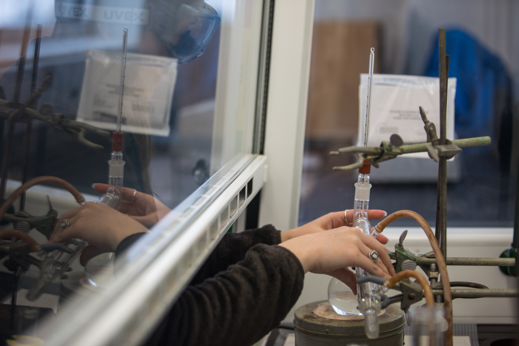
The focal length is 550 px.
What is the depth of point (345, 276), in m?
0.870
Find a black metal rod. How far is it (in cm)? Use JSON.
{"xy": [443, 141], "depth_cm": 75.5}
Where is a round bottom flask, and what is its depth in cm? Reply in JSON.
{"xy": [342, 298], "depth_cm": 89.9}
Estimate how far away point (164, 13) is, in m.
1.164
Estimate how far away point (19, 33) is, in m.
0.823
